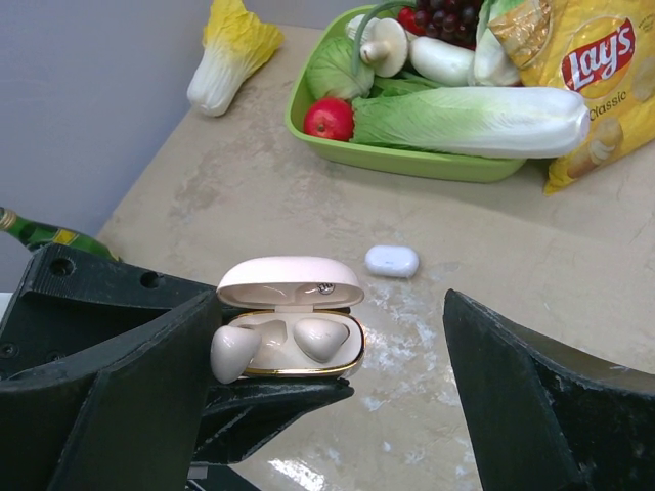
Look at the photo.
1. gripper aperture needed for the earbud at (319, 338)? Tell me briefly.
The breadth of the earbud at (319, 338) is about 1.7 cm.
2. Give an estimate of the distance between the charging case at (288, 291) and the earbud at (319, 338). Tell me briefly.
As the crow flies, the charging case at (288, 291) to the earbud at (319, 338) is 2.0 cm.
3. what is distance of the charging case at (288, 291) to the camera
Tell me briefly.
The z-distance from the camera to the charging case at (288, 291) is 14.2 cm.
